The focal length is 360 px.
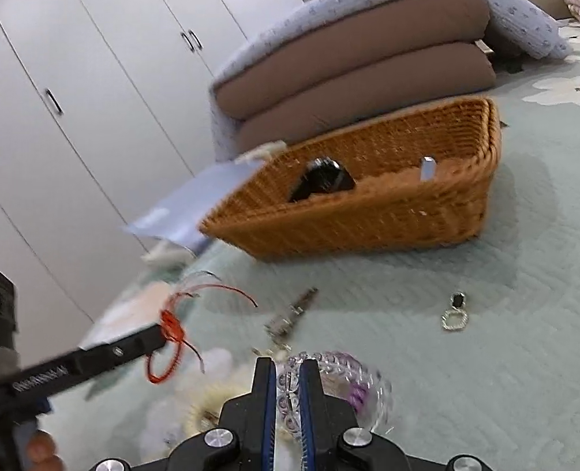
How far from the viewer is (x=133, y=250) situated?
1.274 m

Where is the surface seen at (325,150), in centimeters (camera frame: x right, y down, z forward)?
(4.3, -10.6, 42.9)

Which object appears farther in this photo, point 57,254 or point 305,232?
point 57,254

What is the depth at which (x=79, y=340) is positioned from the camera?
1.038 metres

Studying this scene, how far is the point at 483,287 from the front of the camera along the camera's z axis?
0.635ft

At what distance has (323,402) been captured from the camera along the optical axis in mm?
84

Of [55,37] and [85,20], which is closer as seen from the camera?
[55,37]

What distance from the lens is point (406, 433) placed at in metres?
0.141

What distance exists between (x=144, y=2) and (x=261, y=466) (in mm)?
1996

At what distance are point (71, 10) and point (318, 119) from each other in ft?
4.381

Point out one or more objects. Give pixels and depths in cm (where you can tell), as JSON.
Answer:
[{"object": "clear bead bracelet", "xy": [329, 373]}, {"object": "small pendant", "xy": [455, 314], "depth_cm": 18.8}, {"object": "basket", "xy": [404, 206], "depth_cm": 22.1}, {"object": "metal clasp", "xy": [292, 318], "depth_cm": 25.5}]

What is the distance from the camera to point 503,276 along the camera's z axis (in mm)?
191

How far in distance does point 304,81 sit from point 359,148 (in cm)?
38.2

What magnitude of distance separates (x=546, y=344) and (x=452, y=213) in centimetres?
10.4

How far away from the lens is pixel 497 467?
0.340 feet

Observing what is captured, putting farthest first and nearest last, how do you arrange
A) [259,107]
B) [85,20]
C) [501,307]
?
[85,20] > [259,107] > [501,307]

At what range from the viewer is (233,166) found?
686 mm

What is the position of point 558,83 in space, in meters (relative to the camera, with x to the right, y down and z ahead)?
(0.435, -0.267, 0.418)
